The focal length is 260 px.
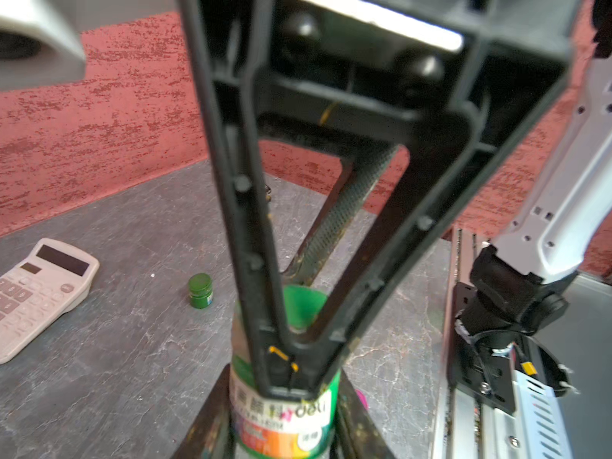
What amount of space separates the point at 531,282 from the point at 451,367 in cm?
14.3

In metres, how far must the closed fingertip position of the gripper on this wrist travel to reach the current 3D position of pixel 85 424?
0.293

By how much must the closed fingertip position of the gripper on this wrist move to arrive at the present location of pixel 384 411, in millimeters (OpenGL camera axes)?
(98, -148, -216)

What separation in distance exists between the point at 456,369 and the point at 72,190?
2.497 feet

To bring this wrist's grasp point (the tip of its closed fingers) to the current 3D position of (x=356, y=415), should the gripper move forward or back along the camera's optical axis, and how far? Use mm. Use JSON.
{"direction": "back", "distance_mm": 25}

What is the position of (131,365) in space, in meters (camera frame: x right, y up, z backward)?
(-0.211, -0.153, -0.291)

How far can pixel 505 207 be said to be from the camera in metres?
0.614

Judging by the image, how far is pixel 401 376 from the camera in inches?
13.74

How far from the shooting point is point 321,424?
0.225ft

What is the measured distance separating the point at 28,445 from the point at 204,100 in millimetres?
373

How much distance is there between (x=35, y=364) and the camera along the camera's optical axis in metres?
0.271

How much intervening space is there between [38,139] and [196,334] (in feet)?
1.536

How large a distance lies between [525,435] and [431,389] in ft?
0.323

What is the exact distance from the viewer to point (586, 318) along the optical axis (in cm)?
49.1

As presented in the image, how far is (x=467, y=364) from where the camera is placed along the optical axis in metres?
0.366

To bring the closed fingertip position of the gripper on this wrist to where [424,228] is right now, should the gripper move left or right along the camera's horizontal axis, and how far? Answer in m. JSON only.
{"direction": "right", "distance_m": 0.032}

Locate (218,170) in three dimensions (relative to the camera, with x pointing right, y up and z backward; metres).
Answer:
(-0.015, 0.009, -0.042)

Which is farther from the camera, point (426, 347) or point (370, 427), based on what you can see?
point (426, 347)

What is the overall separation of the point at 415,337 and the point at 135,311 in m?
0.408

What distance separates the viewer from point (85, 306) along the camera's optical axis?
33.8 cm

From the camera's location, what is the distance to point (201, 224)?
52.6cm

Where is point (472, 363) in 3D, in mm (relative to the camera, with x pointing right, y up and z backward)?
(215, -164, -361)

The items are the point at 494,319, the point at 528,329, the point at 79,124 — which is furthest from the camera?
the point at 79,124

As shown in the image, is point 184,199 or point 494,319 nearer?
point 494,319

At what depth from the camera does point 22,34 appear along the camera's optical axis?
0.058 meters

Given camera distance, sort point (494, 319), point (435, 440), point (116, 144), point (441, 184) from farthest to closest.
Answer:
point (116, 144)
point (494, 319)
point (435, 440)
point (441, 184)

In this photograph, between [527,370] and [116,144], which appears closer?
[527,370]
